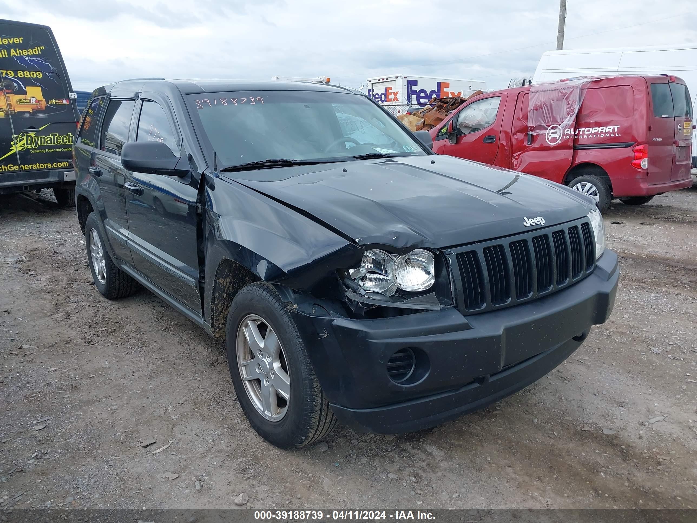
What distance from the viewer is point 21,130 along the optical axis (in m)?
8.21

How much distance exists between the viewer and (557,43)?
19.4 metres

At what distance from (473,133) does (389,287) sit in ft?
24.4

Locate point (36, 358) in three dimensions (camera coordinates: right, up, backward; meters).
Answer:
(-2.15, -0.67, -3.72)

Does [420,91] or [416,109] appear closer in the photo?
[416,109]

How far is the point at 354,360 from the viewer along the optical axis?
2016 millimetres

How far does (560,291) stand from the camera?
248 cm

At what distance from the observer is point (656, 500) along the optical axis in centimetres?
225

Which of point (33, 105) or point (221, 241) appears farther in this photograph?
point (33, 105)

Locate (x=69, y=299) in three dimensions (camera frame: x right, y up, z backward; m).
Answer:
(-2.54, -0.34, -4.93)

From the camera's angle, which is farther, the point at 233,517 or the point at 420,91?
the point at 420,91

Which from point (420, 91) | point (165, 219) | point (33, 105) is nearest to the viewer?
point (165, 219)

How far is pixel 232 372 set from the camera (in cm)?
280

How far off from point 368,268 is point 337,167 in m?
1.09

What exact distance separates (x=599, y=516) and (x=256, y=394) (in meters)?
1.61

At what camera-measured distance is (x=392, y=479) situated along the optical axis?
2.42 metres

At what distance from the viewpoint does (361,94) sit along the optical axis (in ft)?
13.8

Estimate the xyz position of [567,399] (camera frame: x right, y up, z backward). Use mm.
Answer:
(1232, -778, -3045)

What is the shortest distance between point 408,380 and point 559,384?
5.08 ft

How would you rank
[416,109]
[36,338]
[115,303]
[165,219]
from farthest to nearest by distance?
[416,109]
[115,303]
[36,338]
[165,219]

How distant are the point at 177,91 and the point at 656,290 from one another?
429 centimetres

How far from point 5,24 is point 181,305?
7040mm

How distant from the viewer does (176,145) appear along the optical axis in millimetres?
3154
